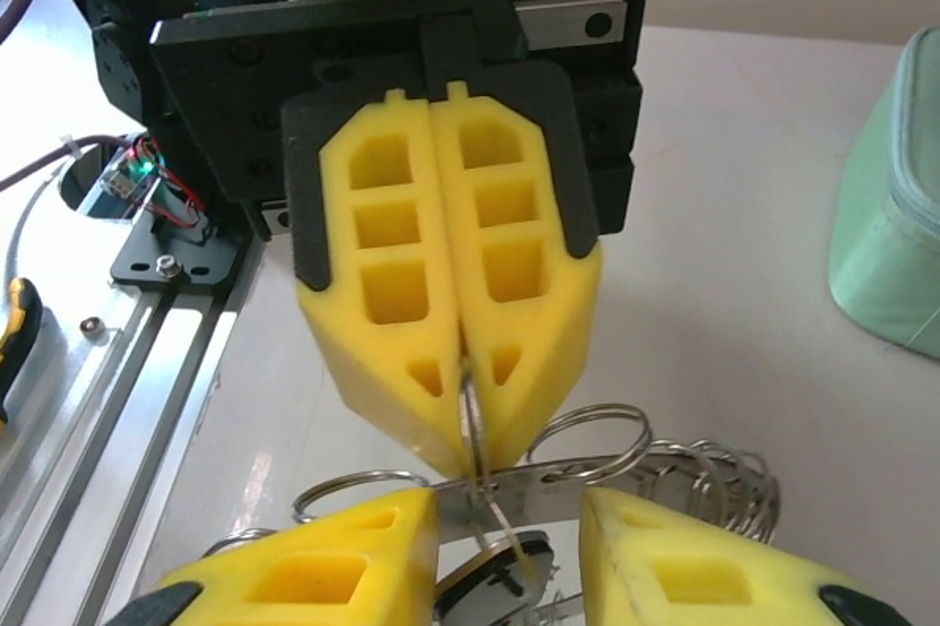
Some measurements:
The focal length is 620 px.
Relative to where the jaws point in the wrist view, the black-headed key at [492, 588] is 0.6 inches down.
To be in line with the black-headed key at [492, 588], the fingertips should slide 0.1 inches left.
